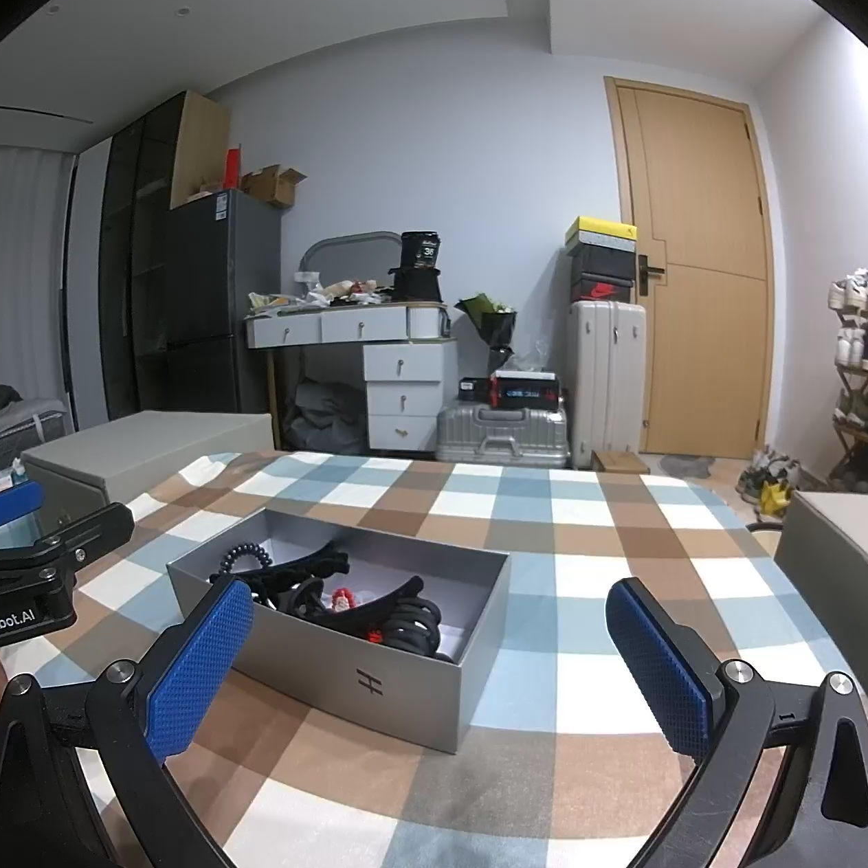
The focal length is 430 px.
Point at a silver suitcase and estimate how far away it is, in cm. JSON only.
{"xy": [475, 433], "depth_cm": 149.6}
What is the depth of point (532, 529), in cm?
39.5
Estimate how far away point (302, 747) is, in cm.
16.5
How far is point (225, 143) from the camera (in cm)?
195.9
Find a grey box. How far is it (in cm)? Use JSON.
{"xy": [418, 699], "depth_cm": 16.0}
